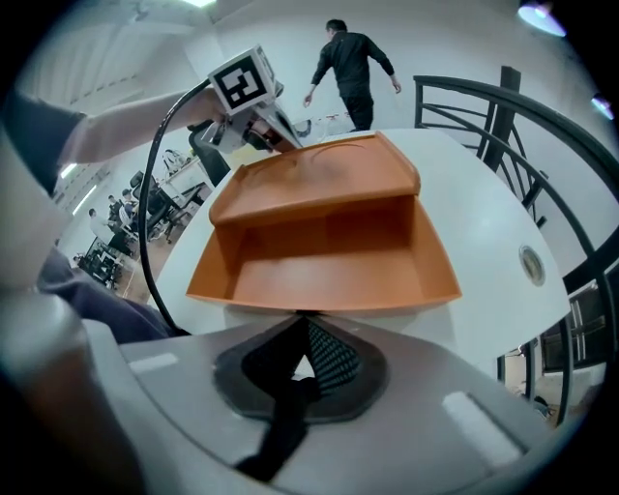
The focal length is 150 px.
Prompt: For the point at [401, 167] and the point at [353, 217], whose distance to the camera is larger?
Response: The point at [353, 217].

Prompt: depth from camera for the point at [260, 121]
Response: About 16.2 cm.

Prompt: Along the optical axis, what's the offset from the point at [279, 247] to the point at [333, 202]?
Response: About -6.5 cm.

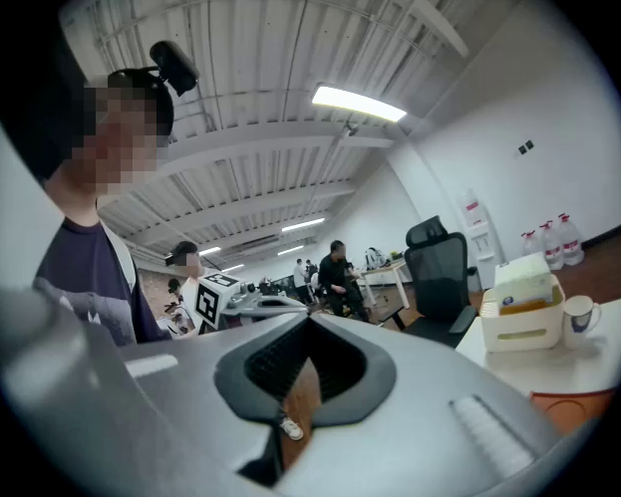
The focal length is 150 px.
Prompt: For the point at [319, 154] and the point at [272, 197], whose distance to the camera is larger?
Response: The point at [272, 197].

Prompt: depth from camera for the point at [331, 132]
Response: About 171.8 cm.

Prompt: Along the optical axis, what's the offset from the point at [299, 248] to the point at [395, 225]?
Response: About -228.7 cm.

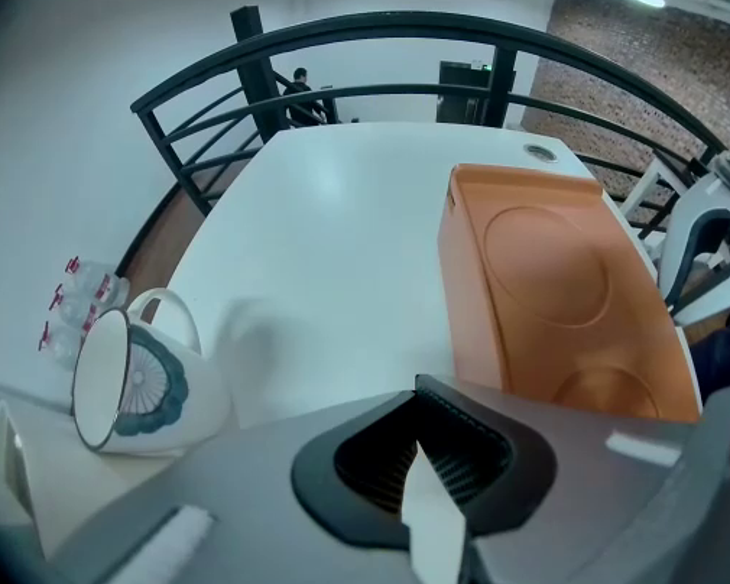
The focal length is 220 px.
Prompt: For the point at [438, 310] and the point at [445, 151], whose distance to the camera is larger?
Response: The point at [445, 151].

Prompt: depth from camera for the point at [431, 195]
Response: About 22.9 cm.

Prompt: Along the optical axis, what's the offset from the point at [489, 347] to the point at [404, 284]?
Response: About 9.6 cm.

